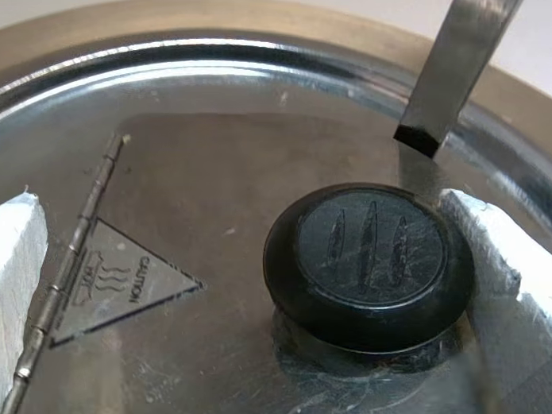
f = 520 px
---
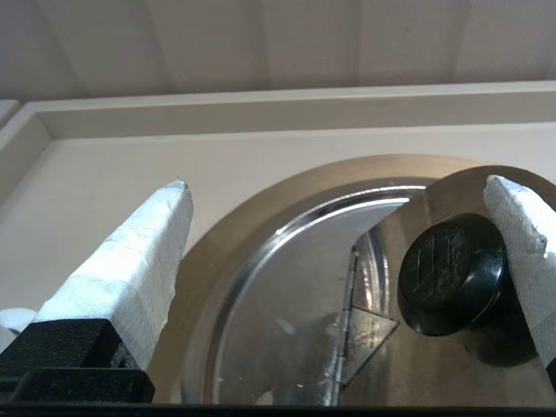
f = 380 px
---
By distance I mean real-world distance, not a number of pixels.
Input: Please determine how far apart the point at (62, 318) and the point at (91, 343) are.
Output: 1.0 cm
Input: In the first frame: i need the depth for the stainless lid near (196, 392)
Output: 12.4 cm
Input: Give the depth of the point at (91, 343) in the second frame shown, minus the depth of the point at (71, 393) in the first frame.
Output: -4.7 cm
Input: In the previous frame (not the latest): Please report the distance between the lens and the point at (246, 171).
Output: 17.6 cm
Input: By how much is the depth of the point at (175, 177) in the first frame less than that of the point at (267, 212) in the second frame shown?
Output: 5.8 cm
